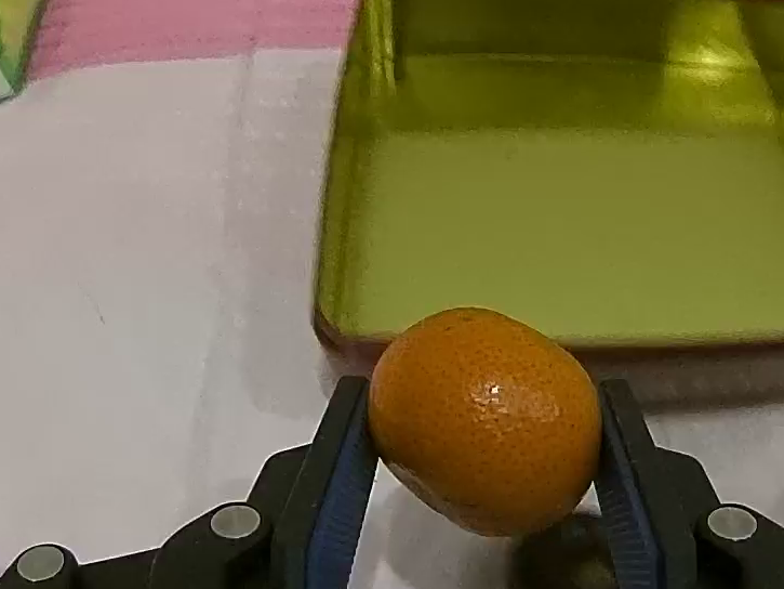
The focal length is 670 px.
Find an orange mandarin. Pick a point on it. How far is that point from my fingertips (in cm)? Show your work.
Where the fingertips would meet: at (478, 395), depth: about 13.1 cm
Orange mandarin: at (482, 417), depth: about 9.5 cm
Forward = object depth - fingertip depth = 9.5 - 13.1 = -3.6 cm
Right of the fingertips: about 0.1 cm
Down from the fingertips: about -0.6 cm
Total distance = sqrt(forward^2 + right^2 + down^2) = sqrt((-3.6)^2 + 0.1^2 + (-0.6)^2) = 3.7 cm
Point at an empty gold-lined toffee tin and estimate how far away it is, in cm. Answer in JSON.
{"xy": [649, 182], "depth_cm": 27.1}
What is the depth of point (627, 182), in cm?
27.0
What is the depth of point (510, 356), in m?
0.101
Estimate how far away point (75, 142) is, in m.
0.271
